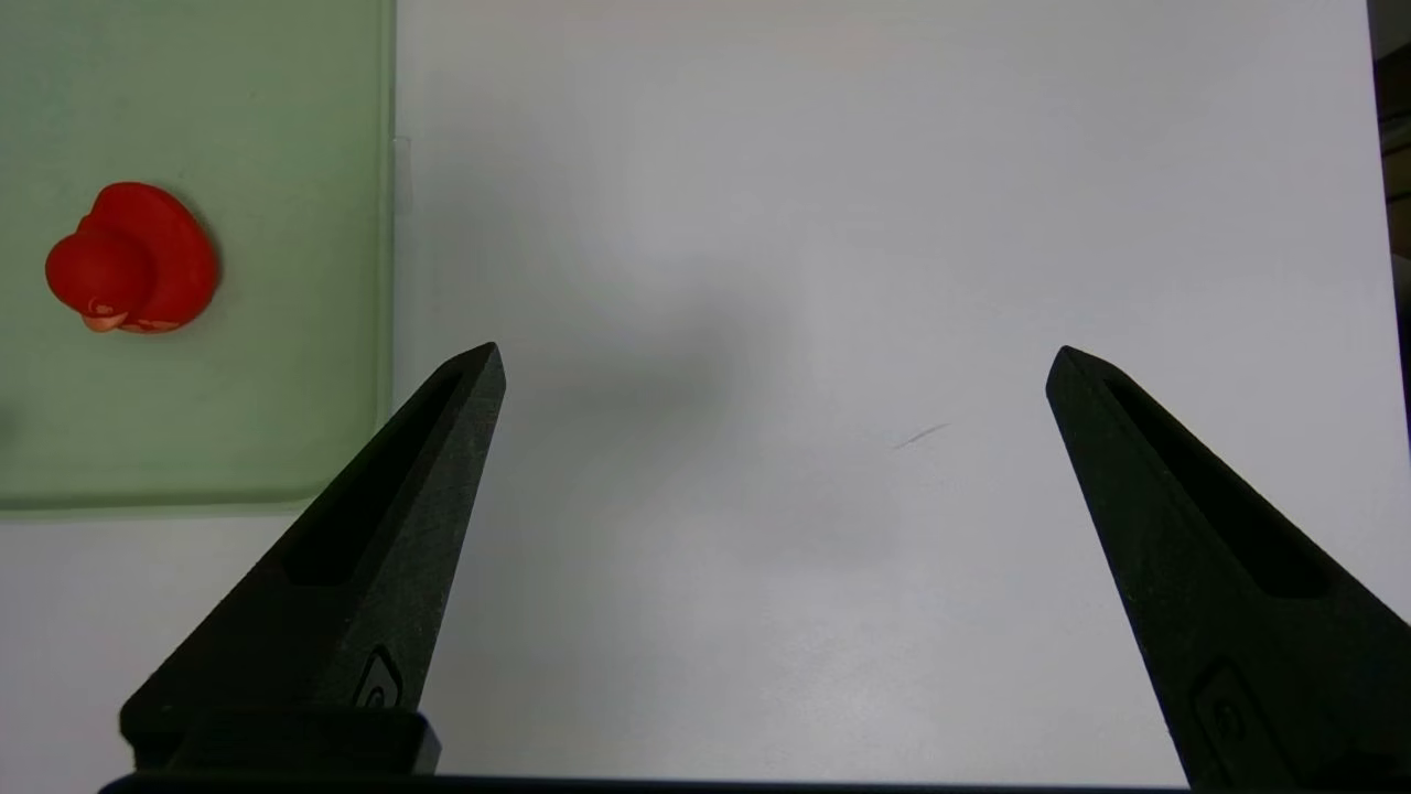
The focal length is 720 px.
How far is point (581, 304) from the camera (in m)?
0.273
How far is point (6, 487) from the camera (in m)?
0.253
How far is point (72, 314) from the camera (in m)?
0.259
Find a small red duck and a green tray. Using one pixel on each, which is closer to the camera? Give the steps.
Small red duck: pixel (129, 268), depth ~ 23.0 cm
Green tray: pixel (217, 100), depth ~ 26.9 cm
Compare the depths: 23.0 < 26.9
Closer to the camera: small red duck
